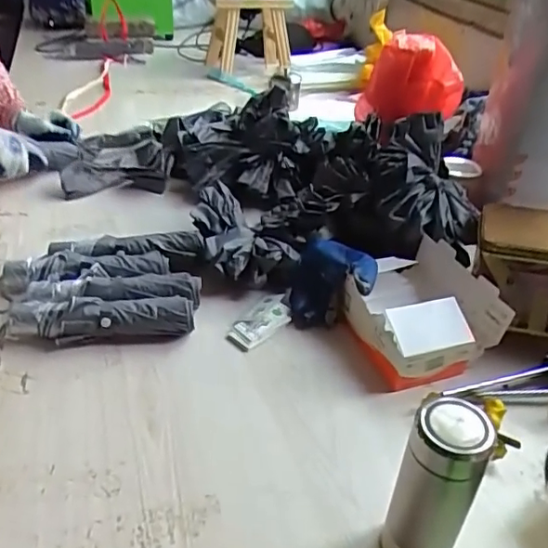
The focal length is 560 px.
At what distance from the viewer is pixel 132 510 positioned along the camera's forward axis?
580 mm

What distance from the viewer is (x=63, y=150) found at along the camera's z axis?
1.244m

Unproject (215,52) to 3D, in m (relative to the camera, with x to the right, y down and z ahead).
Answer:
(-0.255, -0.973, 2.481)

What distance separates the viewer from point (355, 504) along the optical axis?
0.588 metres

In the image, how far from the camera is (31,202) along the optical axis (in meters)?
1.121

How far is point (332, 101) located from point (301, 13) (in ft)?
4.268

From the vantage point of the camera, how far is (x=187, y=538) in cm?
55.4

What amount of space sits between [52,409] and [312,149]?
702mm

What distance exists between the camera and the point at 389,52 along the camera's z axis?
3.282 ft

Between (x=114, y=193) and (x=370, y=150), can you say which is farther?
(x=114, y=193)

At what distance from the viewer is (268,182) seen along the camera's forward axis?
43.86 inches

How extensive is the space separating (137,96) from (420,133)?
4.411ft

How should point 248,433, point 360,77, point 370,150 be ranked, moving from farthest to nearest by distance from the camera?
point 360,77
point 370,150
point 248,433

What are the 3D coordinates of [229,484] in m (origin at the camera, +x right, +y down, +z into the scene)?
(-0.048, 0.229, 0.616)

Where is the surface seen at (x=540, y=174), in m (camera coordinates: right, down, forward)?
(0.418, -0.157, 0.887)

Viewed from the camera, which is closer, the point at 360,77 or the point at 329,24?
the point at 360,77

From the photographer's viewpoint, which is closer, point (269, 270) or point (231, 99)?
point (269, 270)

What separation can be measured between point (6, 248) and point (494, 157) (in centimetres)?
89.6

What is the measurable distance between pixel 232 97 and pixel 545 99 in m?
1.022

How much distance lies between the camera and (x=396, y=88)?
103.1 centimetres

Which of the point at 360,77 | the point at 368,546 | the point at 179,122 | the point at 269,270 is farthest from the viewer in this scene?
the point at 360,77

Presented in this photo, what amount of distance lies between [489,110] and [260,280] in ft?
1.884

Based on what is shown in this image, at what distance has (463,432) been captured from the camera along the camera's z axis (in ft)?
1.455
